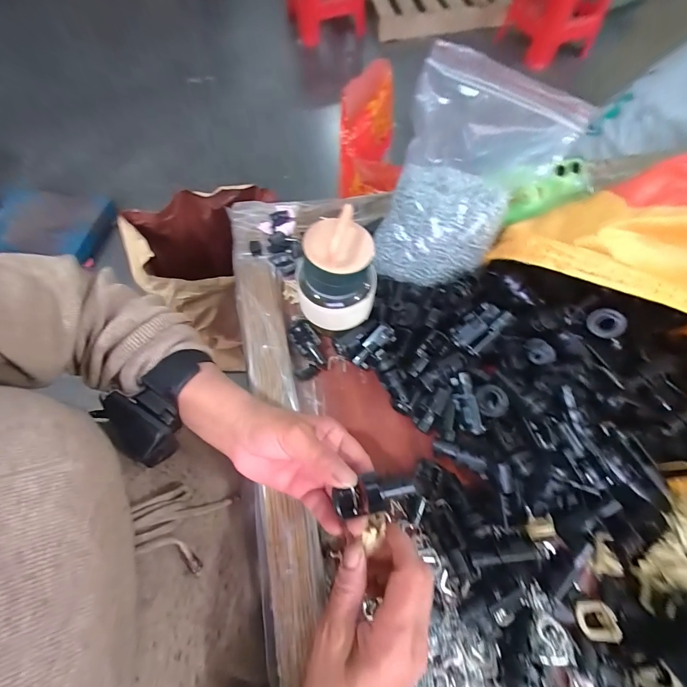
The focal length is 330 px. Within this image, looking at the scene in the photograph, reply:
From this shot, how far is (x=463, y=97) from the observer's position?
28.9cm

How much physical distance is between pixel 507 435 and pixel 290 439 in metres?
0.191

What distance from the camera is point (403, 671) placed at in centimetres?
17.8

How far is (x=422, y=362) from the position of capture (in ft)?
1.040

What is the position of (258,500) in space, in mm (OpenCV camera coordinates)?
(-76, 140, 291)

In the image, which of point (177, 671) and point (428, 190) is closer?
point (177, 671)

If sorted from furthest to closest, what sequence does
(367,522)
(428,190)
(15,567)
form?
1. (428,190)
2. (367,522)
3. (15,567)

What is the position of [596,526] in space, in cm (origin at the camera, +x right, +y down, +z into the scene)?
(20.3, 14.7, 26.2)

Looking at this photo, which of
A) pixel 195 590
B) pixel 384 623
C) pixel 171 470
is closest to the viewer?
pixel 384 623

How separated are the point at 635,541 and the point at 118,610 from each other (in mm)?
349

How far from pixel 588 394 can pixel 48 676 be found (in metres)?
0.412

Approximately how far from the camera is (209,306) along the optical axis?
636mm

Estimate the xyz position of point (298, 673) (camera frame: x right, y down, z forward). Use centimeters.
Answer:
(-3.3, 24.1, 23.9)

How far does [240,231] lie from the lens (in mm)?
404

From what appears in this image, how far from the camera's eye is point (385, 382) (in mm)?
321

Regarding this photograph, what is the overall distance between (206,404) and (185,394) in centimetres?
1.9

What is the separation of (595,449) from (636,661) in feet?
0.499

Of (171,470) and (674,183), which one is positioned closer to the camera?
(171,470)

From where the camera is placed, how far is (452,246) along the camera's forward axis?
0.318 metres

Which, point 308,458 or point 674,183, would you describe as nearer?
point 308,458

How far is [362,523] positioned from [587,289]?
0.303 m

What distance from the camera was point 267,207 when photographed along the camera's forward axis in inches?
16.37

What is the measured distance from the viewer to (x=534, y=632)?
245 millimetres
